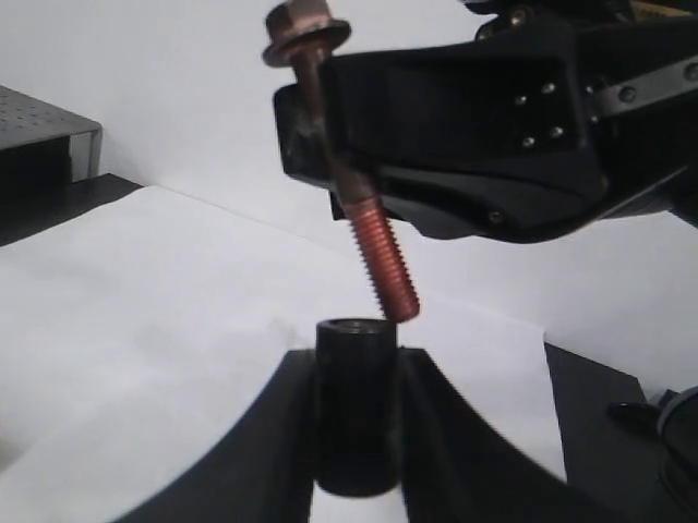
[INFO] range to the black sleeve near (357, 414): 4.1 inches
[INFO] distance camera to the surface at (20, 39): 26.9 inches
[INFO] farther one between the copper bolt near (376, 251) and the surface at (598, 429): The surface at (598, 429)
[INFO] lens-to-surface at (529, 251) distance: 23.7 inches
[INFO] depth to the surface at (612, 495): 17.4 inches
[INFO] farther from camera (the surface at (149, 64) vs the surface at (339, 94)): The surface at (149, 64)
